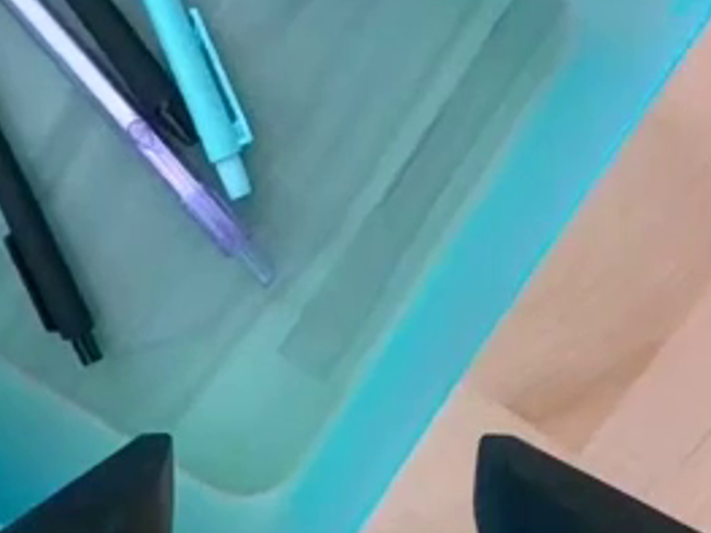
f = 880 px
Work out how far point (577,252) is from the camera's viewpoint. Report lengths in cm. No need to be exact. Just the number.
25

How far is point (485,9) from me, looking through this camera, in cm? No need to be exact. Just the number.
24

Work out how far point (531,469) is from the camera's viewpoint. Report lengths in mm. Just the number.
96

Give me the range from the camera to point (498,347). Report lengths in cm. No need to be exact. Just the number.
25

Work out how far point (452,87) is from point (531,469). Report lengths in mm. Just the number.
161

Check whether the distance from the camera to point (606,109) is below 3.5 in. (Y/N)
N

